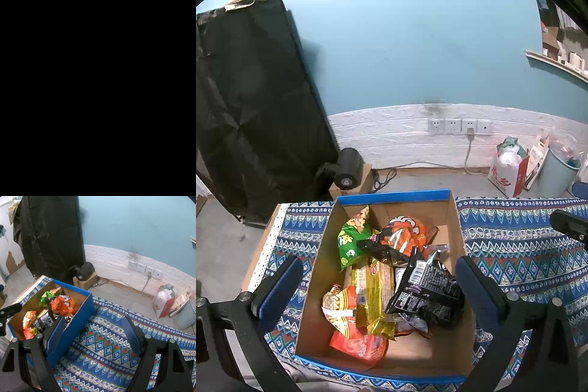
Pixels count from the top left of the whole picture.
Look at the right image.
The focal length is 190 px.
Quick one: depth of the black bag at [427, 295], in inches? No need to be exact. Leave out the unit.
8
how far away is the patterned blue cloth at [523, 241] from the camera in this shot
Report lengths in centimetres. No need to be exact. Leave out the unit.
34
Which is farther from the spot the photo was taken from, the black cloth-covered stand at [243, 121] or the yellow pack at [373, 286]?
black cloth-covered stand
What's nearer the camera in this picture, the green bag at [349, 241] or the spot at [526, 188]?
green bag at [349, 241]
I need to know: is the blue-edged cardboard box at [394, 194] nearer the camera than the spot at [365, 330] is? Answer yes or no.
No.
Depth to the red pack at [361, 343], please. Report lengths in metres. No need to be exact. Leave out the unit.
0.22
